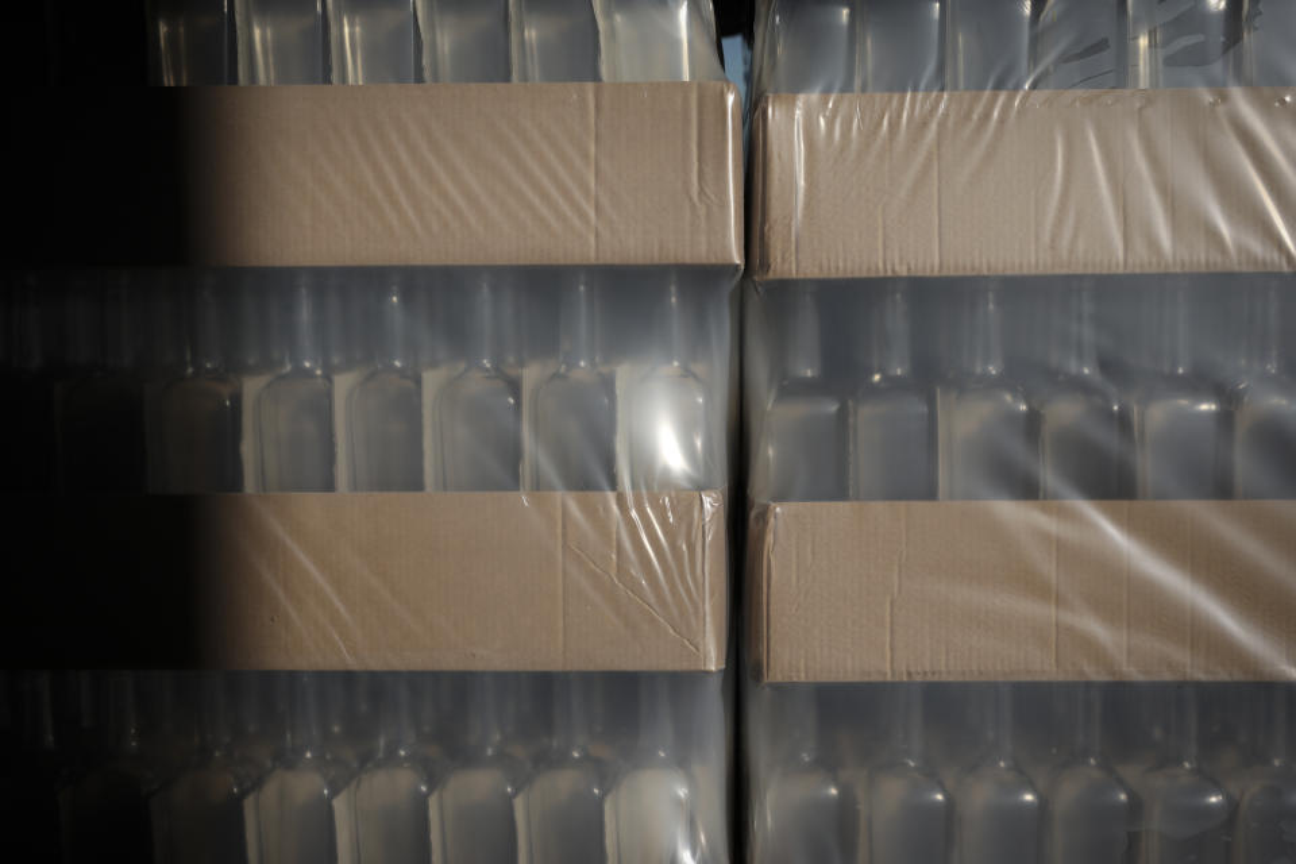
[request] Depth estimate for the clear glass bottle near (890, 409), please. [inches] Answer in a sentence.
[reply] The distance from the camera to the clear glass bottle near (890, 409) is 34.5 inches.
[request] Please tell me the depth of the spot at (22, 286) as seen from the camera. [inches] Answer in a sentence.
[reply] The distance between the lens and the spot at (22, 286) is 35.1 inches.
[request] I want to know how far the spot at (340, 332) is from the camera. [inches] Answer in a sentence.
[reply] The camera sees the spot at (340, 332) at a depth of 35.2 inches.
[request] What's the z-distance of the spot at (54, 567) from the camera, in inches? Answer in a sentence.
[reply] Measured from the camera, the spot at (54, 567) is 33.0 inches away.
[request] camera to the spot at (679, 35) distance pls
[inches] Answer in a sentence.
[reply] Measured from the camera, the spot at (679, 35) is 34.6 inches away.
[request] Estimate, in the real 3D scene, the distance from the clear glass bottle near (890, 409) to the spot at (54, 567). [inches] Answer in a sentence.
[reply] The segment joining the clear glass bottle near (890, 409) and the spot at (54, 567) has a length of 27.0 inches.
[request] How long would a straight line from the spot at (340, 332) to the spot at (22, 286) be, in inches? Answer in a sentence.
[reply] The real-world distance between the spot at (340, 332) and the spot at (22, 286) is approximately 10.7 inches.
